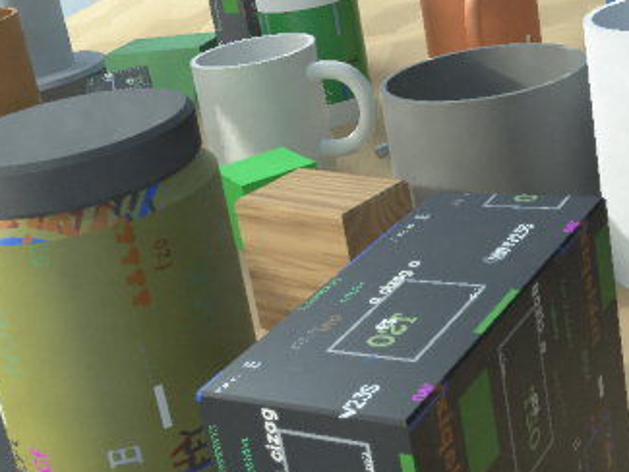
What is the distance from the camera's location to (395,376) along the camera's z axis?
248 millimetres

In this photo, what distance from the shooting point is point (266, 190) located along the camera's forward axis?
48.3cm

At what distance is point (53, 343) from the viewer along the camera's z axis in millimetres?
320

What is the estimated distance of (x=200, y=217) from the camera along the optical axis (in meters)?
0.328

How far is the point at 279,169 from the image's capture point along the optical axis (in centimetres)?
57.2

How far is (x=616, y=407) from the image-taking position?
1.096 ft

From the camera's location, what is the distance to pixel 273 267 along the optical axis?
1.569ft

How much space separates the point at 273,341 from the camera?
274 mm
